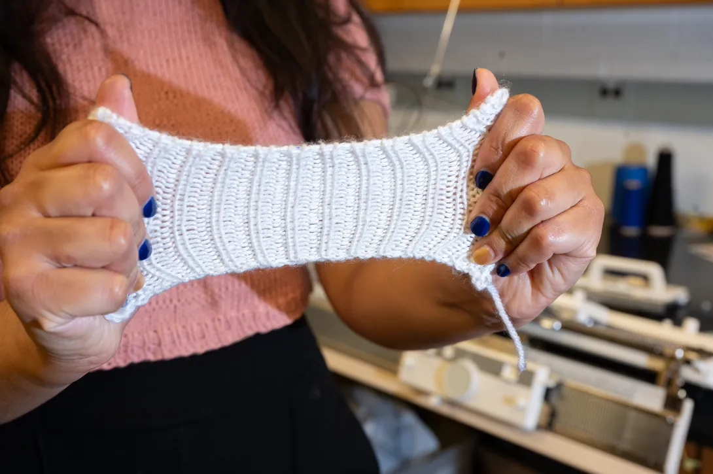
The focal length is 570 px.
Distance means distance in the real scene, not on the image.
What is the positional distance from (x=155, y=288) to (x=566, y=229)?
0.98ft

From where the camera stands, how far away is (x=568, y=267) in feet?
1.37

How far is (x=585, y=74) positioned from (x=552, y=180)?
109cm

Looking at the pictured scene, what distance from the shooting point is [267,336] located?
540 millimetres

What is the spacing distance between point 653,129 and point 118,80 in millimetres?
1316

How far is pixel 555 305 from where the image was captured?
91cm

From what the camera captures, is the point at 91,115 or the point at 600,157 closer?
the point at 91,115

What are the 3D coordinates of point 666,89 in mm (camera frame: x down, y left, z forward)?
(-337, -709, 1297)

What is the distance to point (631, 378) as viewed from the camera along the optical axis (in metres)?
0.84

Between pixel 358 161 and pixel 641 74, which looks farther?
pixel 641 74

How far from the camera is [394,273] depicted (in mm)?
514

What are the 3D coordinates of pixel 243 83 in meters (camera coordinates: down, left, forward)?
(-0.14, 0.10, 0.51)

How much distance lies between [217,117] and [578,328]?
65cm

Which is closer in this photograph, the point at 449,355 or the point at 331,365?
the point at 449,355

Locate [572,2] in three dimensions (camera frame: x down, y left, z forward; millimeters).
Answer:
(-488, -448, 1182)

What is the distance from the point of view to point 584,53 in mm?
1322

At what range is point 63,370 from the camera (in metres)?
0.36

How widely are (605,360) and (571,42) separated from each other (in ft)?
2.60

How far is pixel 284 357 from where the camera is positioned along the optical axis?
1.80ft

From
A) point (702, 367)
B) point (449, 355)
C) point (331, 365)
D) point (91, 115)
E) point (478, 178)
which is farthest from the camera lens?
point (331, 365)

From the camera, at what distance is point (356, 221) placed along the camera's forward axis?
0.45 m

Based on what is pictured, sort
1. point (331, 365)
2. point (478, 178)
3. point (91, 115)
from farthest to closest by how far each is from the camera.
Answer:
point (331, 365), point (478, 178), point (91, 115)

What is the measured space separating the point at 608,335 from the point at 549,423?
0.53 feet
